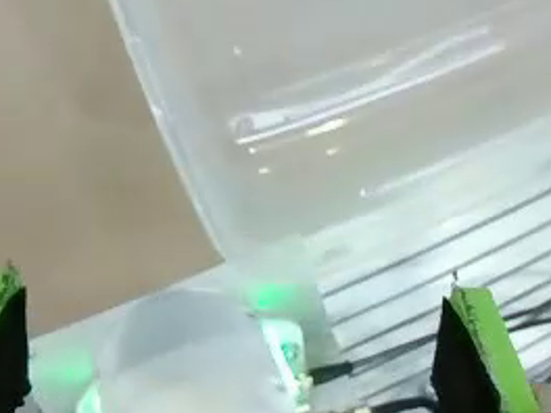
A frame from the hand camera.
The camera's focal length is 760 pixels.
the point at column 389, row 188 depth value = 42.3cm
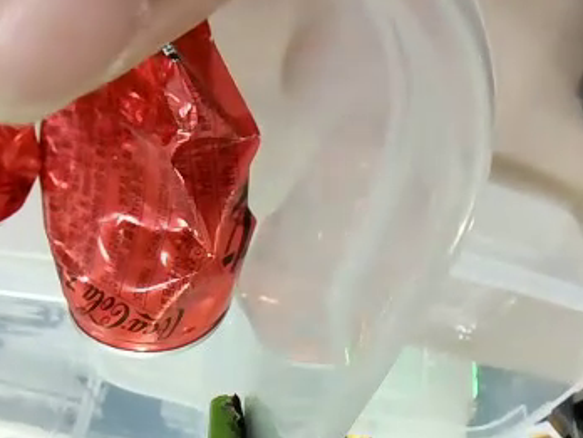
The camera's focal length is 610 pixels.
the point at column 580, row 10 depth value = 28.9cm
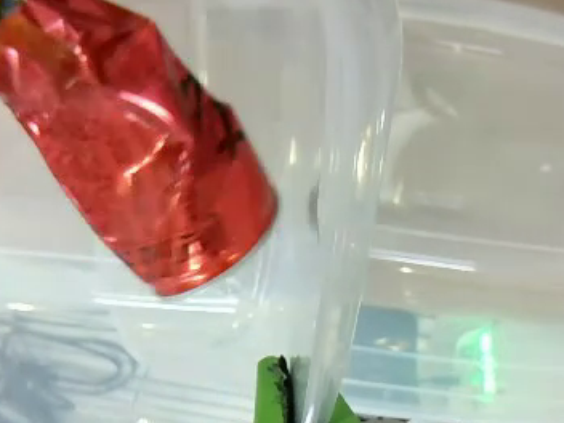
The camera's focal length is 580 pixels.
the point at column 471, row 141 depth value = 30.3cm
